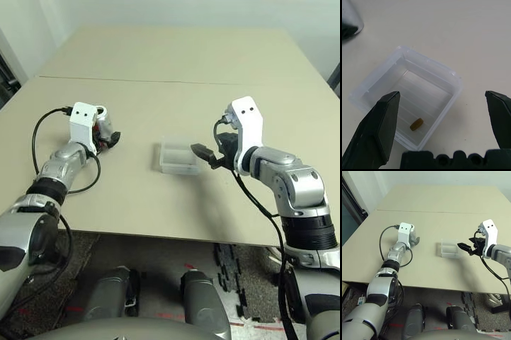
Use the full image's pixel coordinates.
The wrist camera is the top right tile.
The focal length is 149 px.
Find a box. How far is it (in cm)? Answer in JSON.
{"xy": [437, 82], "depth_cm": 24.3}
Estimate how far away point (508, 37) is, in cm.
27.6
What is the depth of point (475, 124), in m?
0.20
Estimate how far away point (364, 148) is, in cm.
7.1
